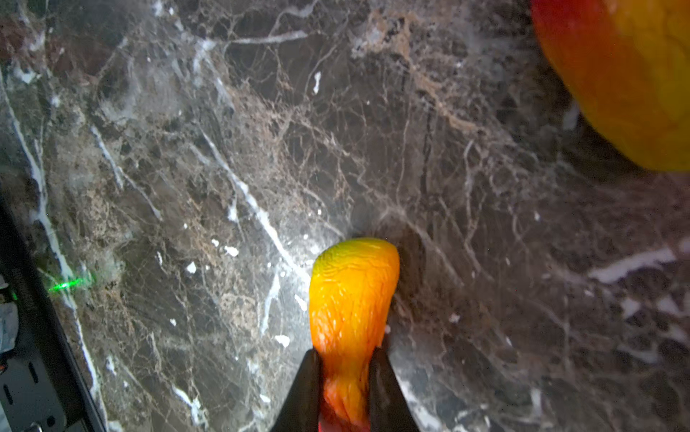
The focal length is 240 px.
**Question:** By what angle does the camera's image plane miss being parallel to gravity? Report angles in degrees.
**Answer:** 75

